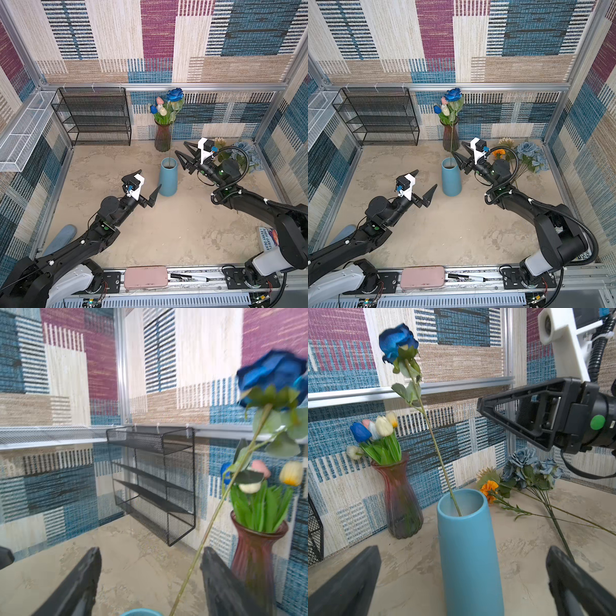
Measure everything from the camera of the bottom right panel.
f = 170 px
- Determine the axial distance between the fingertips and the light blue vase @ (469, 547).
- 0.083m
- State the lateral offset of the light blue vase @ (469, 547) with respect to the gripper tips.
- right by 0.013m
